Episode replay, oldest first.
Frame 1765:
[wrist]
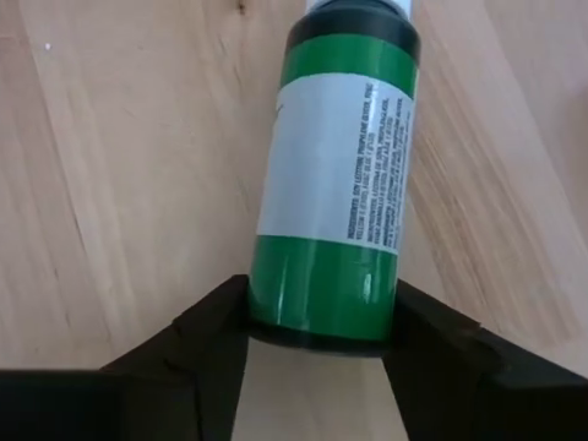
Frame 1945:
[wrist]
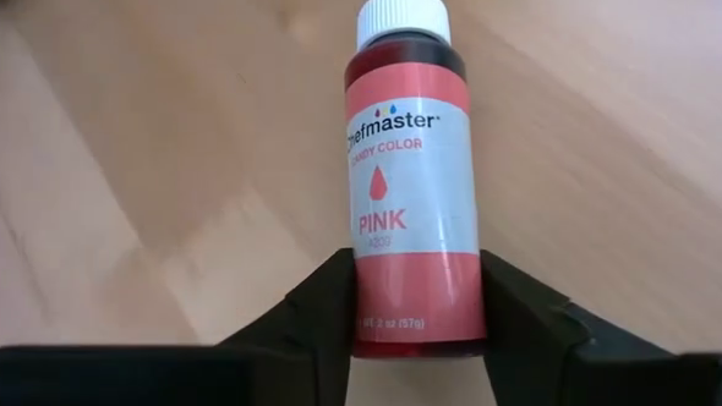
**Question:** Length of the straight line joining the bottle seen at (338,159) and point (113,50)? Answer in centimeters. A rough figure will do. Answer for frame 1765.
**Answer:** 8 cm

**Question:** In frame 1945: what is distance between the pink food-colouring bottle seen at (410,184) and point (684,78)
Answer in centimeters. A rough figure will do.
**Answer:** 8 cm

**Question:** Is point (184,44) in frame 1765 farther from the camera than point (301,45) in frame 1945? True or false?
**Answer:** false

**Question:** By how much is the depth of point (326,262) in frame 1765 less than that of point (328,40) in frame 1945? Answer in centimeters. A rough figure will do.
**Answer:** 6 cm

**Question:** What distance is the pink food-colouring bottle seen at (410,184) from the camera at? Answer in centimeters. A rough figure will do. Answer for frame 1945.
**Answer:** 9 cm

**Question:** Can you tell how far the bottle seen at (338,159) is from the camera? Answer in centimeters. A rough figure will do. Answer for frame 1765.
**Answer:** 8 cm

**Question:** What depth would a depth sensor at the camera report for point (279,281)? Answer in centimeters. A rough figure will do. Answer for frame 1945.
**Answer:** 13 cm

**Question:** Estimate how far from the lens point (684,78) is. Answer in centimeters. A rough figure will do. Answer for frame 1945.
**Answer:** 10 cm

